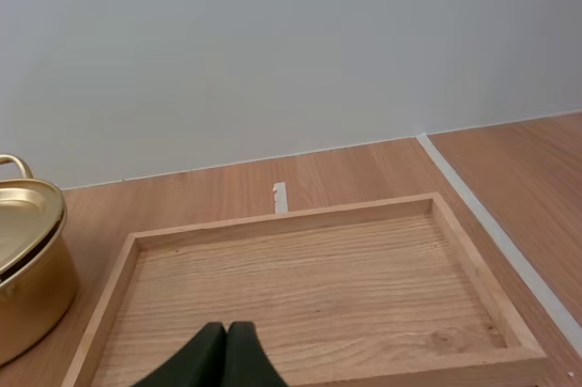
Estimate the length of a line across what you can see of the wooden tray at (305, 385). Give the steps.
Real size ≈ 26.1 cm
Edges: (84, 333), (501, 288)
Size in the image = √((501 − 84)² + (333 − 288)²) = 419 px
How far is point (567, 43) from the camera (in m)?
0.412
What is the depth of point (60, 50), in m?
0.401
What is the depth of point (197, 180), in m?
0.468
